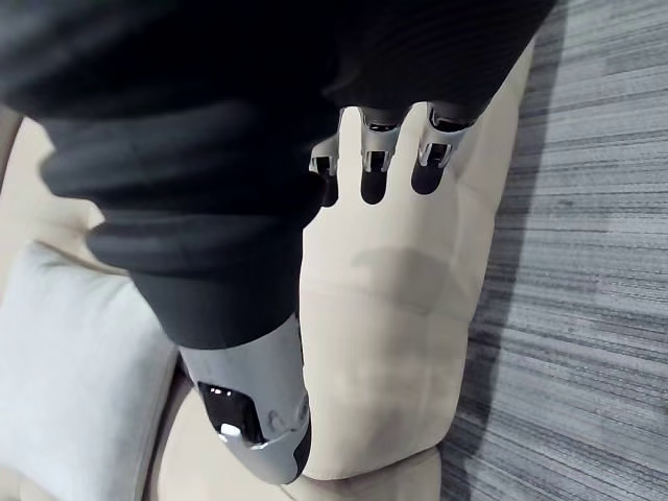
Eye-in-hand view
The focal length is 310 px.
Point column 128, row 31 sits 0.036 m from the camera.
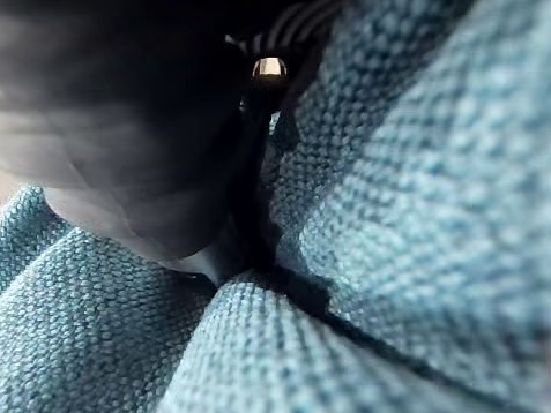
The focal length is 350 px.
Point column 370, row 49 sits 0.046 m from the camera.
